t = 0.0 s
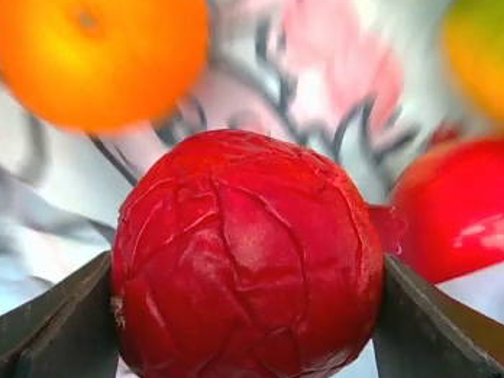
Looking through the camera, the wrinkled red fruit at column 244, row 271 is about 109 mm away.
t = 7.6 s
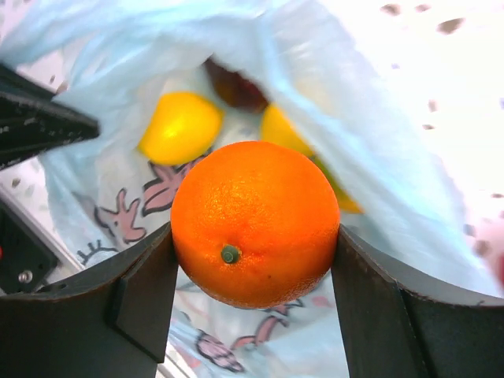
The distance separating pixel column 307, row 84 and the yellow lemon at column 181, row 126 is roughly 137 mm.
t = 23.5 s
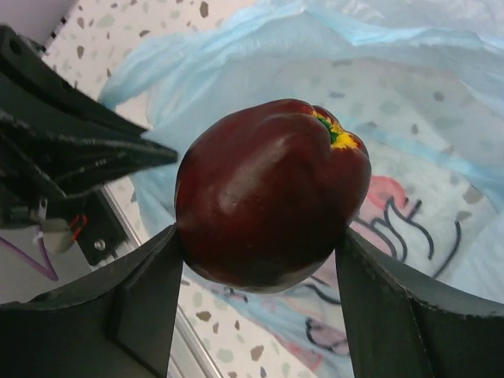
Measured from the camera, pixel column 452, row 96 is 295 mm away.
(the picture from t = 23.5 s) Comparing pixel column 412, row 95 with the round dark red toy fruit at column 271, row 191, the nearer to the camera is the round dark red toy fruit at column 271, row 191.
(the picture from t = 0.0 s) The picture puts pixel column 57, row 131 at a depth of 250 mm.
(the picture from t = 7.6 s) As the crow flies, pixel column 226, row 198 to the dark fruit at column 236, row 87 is 186 mm.
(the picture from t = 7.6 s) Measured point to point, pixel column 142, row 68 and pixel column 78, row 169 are 85 mm apart.
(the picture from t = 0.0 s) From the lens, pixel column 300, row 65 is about 236 mm away.
